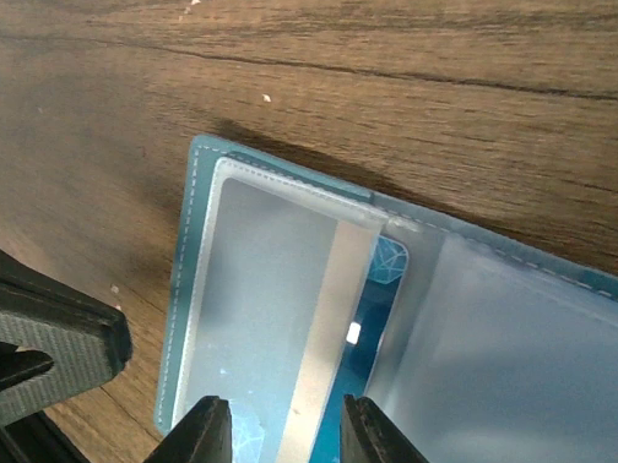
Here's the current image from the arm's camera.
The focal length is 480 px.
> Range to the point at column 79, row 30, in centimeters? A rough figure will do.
18 cm.
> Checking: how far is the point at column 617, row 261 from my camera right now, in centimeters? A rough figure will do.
8 cm.
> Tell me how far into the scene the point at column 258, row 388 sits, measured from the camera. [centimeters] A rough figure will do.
13 cm.
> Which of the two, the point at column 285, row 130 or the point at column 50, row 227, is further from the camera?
The point at column 50, row 227.
